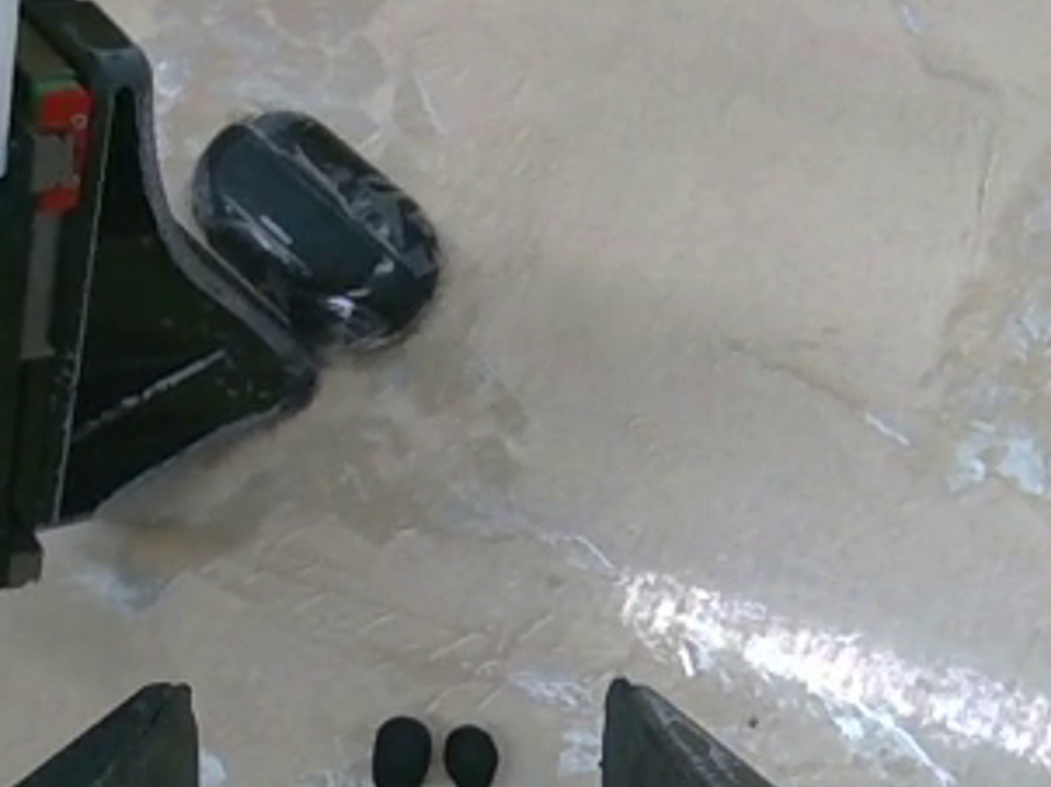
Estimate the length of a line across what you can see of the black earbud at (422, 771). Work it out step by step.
Real size ≈ 2.6 cm
Endpoints: (375, 765), (492, 781)
Size in pixels = √((492 − 375)² + (781 − 765)²) = 118 px
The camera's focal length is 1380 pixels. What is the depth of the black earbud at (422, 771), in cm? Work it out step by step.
Distance from the camera = focal length × real size / size in pixels = 1380 × 2.6 / 118 = 30.4 cm
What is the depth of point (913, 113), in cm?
31.1
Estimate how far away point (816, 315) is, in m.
0.306
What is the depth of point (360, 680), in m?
0.310
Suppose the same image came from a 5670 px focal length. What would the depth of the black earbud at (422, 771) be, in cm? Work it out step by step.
Distance from the camera = focal length × real size / size in pixels = 5670 × 2.6 / 118 = 124.9 cm
